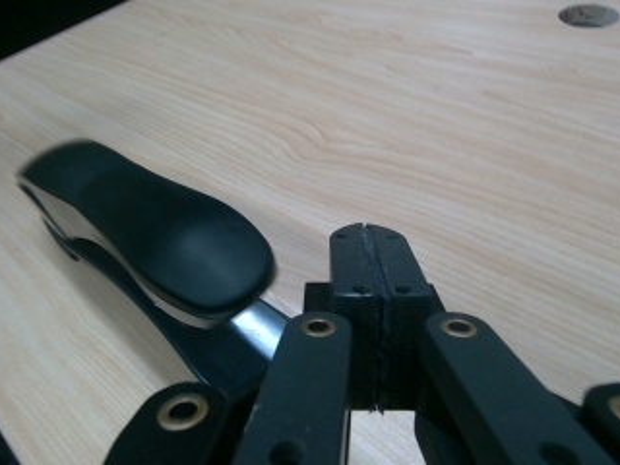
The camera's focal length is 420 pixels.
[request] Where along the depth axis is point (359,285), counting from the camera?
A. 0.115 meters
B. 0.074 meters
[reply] B
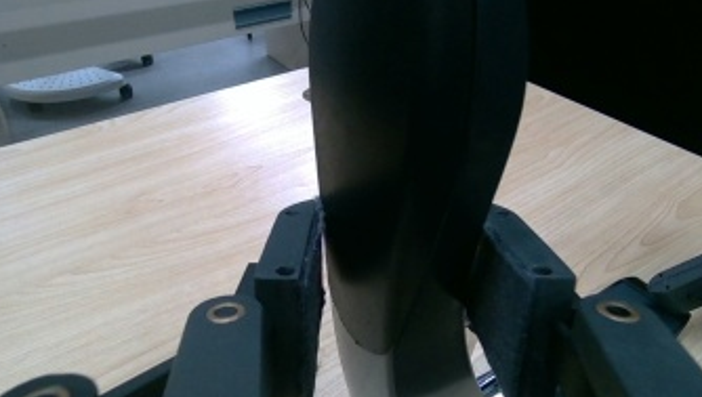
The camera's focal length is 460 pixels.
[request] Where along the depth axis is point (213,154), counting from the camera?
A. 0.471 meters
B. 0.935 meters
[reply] A
